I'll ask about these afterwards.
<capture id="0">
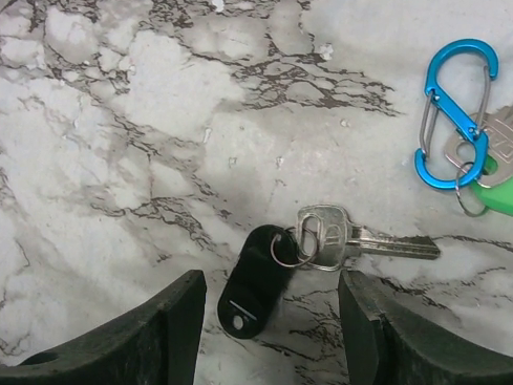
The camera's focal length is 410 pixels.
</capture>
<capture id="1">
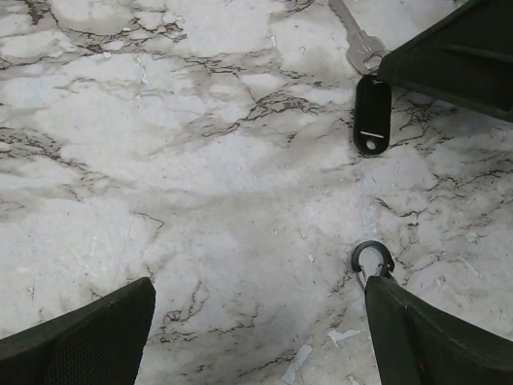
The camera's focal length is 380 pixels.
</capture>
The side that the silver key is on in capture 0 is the right.
